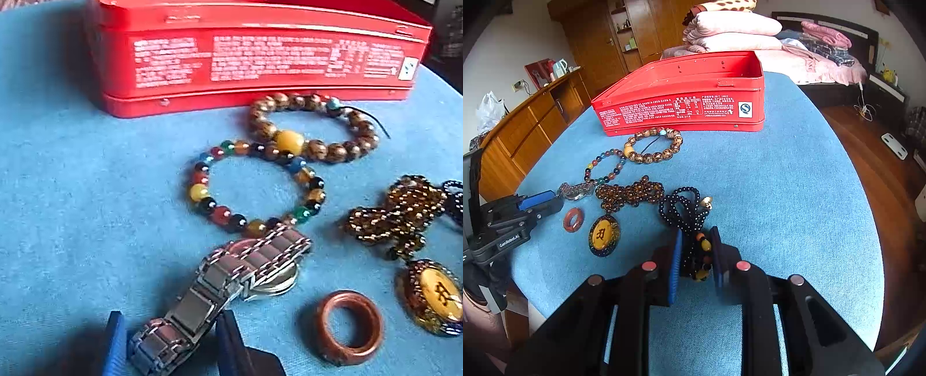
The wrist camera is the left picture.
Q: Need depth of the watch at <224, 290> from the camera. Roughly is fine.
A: The watch at <224, 290> is at a depth of 12 cm.
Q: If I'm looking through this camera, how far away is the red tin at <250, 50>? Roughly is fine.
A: The red tin at <250, 50> sits 21 cm from the camera.
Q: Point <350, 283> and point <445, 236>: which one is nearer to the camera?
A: Weighing point <350, 283> against point <445, 236> for camera distance, the nearer is point <350, 283>.
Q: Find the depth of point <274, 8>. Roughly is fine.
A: In camera coordinates, point <274, 8> has a depth of 20 cm.
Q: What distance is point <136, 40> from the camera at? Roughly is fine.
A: The camera sees point <136, 40> at a depth of 18 cm.
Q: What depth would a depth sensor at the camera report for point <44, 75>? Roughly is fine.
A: The range from the camera to point <44, 75> is 25 cm.
